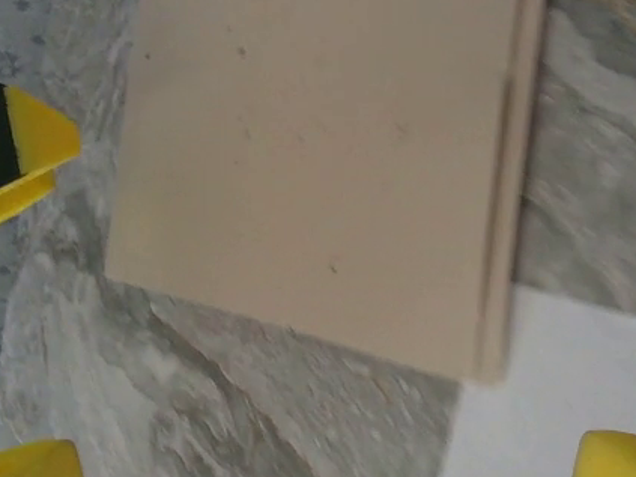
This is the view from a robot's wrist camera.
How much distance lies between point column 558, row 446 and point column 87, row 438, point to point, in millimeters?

about 327 millimeters

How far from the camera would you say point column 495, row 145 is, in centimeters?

about 17.9 centimeters

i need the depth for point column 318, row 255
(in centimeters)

about 23.6 centimeters

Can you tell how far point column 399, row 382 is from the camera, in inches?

about 7.8 inches

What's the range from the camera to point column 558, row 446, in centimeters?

about 15.7 centimeters

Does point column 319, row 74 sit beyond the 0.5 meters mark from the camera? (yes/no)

no

